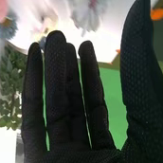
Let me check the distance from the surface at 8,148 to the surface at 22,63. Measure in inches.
61.4
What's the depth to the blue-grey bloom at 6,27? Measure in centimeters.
17.3
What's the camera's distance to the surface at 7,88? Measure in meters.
2.494
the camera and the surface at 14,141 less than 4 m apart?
yep
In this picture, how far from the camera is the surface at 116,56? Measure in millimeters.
277
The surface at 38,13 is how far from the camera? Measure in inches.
6.6
